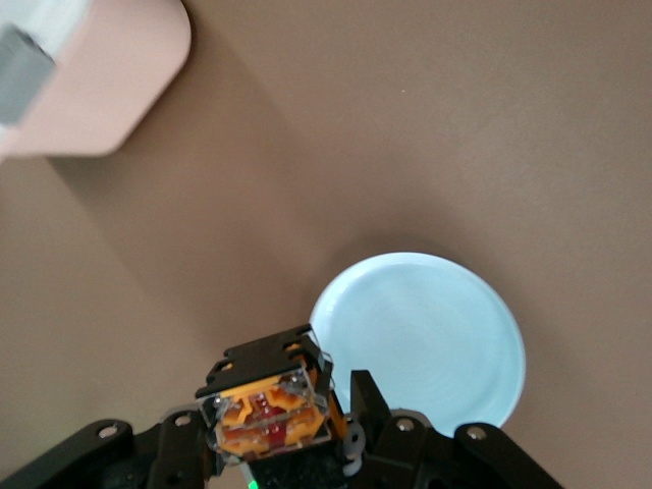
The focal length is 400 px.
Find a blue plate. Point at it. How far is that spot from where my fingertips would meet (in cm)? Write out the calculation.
Where the fingertips would meet: pixel (302, 389), depth ≈ 16.4 cm
Blue plate: pixel (411, 318), depth ≈ 34.9 cm
Forward = object depth − fingertip depth = 34.9 − 16.4 = 18.5 cm
Right of the fingertips ≈ 8.4 cm
Down from the fingertips ≈ 0.4 cm
Distance = √(forward² + right² + down²) = √(18.5² + 8.4² + 0.4²) = 20.3 cm
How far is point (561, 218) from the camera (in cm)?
31.0
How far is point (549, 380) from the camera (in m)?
0.33
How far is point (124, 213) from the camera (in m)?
0.45
